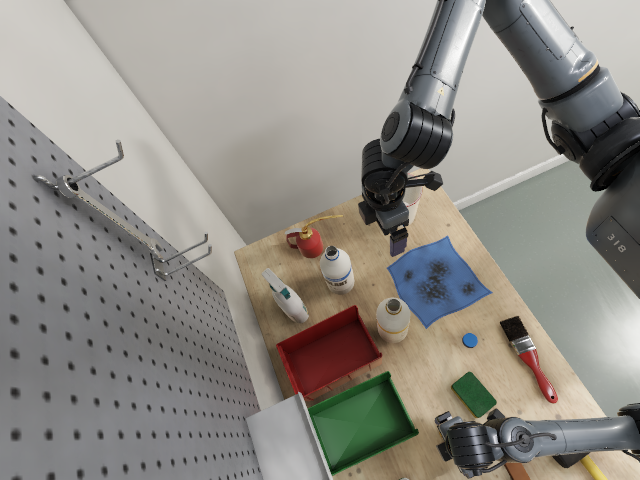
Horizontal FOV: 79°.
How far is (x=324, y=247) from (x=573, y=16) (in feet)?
3.770

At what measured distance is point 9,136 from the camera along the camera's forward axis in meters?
0.347

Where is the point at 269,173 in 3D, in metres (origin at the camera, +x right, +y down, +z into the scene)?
(-0.177, -0.233, 1.361)

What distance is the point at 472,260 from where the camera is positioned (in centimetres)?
115.9

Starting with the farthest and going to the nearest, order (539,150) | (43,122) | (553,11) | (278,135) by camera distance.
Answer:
(539,150) > (278,135) > (553,11) > (43,122)

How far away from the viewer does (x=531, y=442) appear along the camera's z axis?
681mm

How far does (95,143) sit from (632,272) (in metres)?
0.894

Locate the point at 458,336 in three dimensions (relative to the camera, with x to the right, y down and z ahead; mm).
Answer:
(381, 266, 1069)

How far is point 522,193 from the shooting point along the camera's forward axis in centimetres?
221.9

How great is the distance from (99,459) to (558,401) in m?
1.043

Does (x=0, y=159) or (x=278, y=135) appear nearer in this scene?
(x=0, y=159)

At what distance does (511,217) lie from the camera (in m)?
2.164

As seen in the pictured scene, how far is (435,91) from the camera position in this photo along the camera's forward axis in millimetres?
515

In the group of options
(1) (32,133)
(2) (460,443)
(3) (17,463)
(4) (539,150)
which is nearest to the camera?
(3) (17,463)

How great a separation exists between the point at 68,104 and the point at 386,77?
0.919 m

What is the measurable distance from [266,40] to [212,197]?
57.4 cm

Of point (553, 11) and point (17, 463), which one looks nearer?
point (17, 463)

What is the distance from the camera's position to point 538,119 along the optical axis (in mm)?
1777

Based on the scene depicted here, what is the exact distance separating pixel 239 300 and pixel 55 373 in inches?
31.59

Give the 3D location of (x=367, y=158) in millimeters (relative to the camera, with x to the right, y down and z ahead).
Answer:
(72, -123, 587)

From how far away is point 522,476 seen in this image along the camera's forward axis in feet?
2.927

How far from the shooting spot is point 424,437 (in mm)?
974
